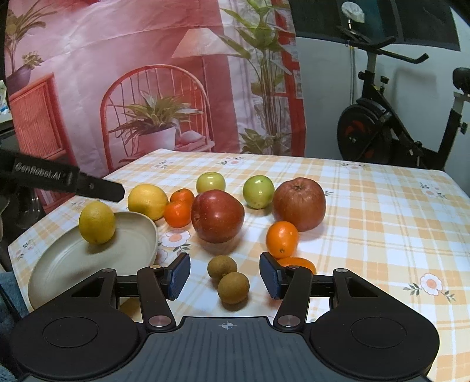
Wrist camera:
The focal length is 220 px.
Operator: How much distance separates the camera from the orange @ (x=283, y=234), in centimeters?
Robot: ~20.9 cm
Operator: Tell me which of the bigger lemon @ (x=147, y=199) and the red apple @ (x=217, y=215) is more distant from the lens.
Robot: the bigger lemon
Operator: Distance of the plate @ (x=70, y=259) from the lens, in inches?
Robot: ~9.9 in
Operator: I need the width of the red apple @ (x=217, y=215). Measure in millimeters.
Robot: ~61 mm
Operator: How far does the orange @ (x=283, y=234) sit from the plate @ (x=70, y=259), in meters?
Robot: ~0.286 m
